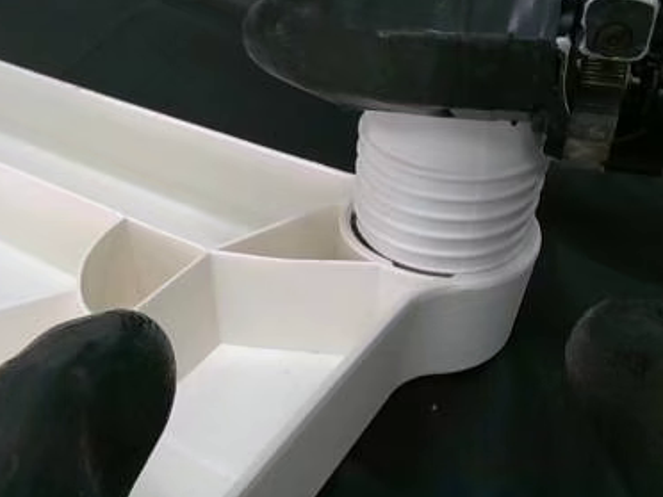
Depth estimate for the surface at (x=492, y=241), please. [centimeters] 17.8 centimeters.
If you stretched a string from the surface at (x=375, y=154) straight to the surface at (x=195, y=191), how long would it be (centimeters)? Around 8.5 centimeters.
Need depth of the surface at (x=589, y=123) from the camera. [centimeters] Around 13.3 centimeters.
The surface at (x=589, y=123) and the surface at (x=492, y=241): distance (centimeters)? About 5.0 centimeters.
